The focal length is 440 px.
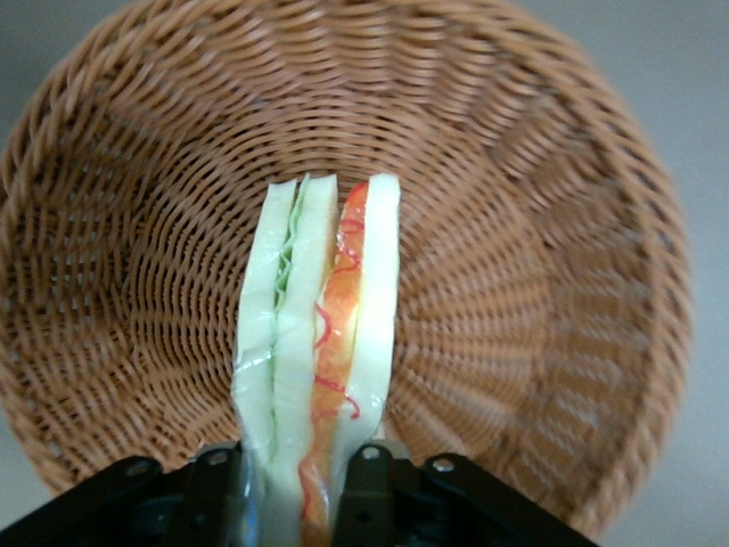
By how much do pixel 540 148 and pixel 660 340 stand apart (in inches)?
3.52

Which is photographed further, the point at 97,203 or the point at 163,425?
the point at 163,425

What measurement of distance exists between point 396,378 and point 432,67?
0.484 ft

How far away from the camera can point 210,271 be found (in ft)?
0.730

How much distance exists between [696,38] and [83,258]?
11.85 inches

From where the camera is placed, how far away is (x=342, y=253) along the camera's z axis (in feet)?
0.442

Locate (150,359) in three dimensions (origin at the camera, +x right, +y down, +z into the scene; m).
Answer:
(-0.116, 0.043, 0.235)

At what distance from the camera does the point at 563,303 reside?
0.210 meters

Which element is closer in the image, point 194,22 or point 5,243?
point 194,22

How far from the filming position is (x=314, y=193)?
0.147 metres

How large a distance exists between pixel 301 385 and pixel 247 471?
0.081 feet

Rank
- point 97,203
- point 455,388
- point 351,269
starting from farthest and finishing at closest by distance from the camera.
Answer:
point 455,388, point 97,203, point 351,269

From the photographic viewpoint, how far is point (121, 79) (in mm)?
167

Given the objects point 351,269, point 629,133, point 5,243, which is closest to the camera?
point 351,269

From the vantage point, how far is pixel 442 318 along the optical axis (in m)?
0.220

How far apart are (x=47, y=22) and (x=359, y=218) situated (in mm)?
197

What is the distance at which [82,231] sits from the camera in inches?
8.02

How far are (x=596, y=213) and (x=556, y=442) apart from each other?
0.360ft

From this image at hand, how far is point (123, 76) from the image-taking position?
167 mm

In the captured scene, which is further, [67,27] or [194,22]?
[67,27]

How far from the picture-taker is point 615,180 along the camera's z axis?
0.533 ft

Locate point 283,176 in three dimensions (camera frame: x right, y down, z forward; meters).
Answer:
(-0.040, -0.049, 0.208)

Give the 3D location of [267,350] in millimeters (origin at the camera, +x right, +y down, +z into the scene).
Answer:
(-28, 20, 125)
